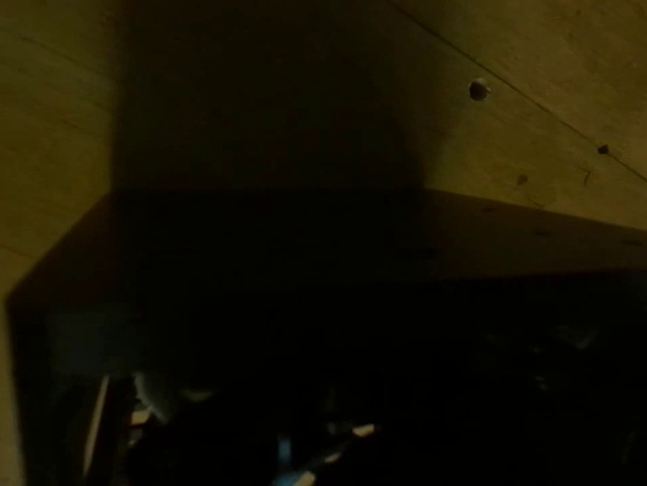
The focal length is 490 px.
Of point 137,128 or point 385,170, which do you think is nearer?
point 137,128

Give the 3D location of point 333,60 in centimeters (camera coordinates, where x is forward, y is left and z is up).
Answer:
(19.4, -0.4, 7.1)

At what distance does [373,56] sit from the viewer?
19.8 cm

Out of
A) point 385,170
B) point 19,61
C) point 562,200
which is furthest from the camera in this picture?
point 562,200

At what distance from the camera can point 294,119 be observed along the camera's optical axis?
0.20m

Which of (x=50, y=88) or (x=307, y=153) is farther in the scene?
(x=307, y=153)

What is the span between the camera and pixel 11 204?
0.569ft

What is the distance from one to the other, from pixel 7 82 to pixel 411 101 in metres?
0.15

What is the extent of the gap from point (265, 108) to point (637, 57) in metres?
0.18

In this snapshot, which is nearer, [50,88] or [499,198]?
[50,88]

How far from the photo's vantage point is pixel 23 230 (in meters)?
0.18

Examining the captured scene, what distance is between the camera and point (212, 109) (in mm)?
185

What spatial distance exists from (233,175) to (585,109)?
0.17 metres

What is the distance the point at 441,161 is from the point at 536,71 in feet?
0.19

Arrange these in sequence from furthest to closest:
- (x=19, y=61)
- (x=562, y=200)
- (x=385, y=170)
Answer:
(x=562, y=200), (x=385, y=170), (x=19, y=61)

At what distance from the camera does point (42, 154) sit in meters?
0.17

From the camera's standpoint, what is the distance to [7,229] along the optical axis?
174mm

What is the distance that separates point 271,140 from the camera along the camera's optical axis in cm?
19.4

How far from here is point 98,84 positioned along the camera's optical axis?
173 millimetres

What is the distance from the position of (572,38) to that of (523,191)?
0.07 m

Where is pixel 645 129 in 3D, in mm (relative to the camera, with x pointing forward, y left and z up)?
(245, -156, 55)

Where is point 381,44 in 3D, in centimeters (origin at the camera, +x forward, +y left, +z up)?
(19.8, -2.3, 7.9)

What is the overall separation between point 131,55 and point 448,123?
12.9 centimetres
